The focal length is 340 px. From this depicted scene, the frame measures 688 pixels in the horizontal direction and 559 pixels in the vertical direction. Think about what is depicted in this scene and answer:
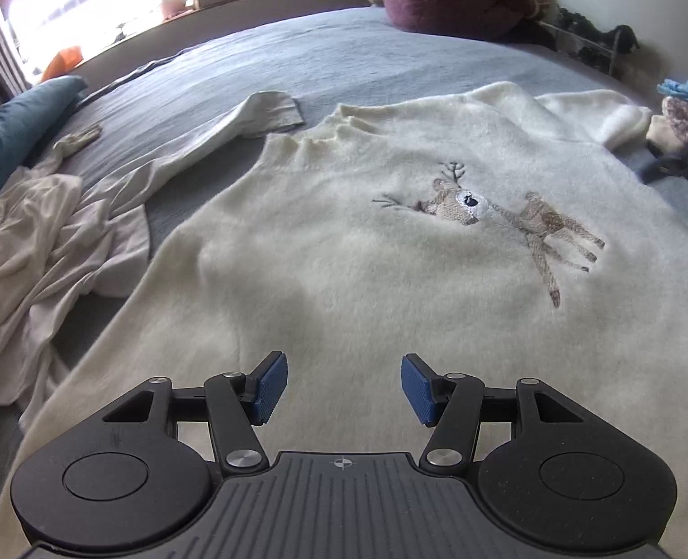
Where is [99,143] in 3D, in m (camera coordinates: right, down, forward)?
(-0.461, -0.257, 0.477)

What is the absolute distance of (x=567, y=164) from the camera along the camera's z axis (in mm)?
292

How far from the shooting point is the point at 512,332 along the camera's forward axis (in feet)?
0.616

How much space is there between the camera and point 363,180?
0.293m

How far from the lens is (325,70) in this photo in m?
0.505

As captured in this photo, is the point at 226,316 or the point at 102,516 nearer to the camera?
the point at 102,516

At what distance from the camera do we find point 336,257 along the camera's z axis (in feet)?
0.791

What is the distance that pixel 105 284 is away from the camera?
248 millimetres

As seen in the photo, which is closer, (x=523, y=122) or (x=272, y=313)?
(x=272, y=313)

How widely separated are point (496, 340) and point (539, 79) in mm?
567

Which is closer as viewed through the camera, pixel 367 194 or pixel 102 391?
pixel 102 391

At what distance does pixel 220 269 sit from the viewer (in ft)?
0.802

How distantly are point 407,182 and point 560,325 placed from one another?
6.92 inches

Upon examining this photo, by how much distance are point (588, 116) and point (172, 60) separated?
118.2cm

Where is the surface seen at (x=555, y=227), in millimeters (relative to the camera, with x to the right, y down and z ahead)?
(174, -43, 238)

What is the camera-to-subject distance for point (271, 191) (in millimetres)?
296

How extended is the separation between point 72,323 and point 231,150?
0.842 feet

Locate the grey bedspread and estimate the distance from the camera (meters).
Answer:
(343, 51), 0.583 meters
